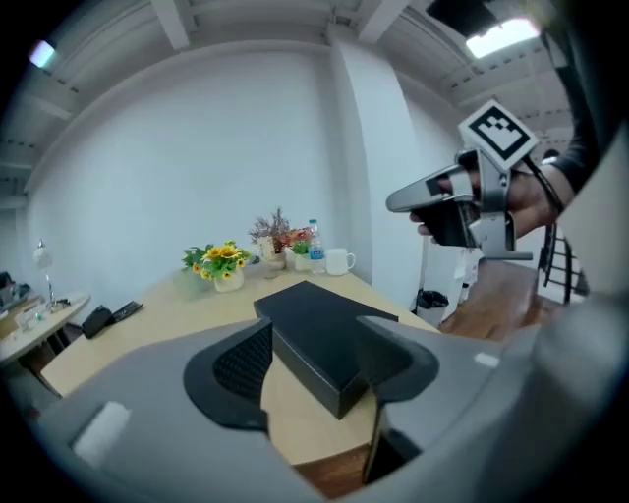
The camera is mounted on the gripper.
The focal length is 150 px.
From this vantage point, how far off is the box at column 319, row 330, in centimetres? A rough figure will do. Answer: 19 centimetres.
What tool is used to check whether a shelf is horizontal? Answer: A spirit level.
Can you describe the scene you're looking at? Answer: I'm looking over a light wooden table with a long black box on it, and flowers, a bottle and a white mug towards the back. On the right, a person's hand holds another gripper with a black-and-white marker on it. Behind the table is a plain white wall, and part of another table shows on the left.
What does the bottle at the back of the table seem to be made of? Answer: It seems to be made of clear plastic.
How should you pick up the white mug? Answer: Gently, by its handle, keeping it upright.
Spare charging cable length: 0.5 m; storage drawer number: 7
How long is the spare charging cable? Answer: The spare charging cable is 0.5 m long.
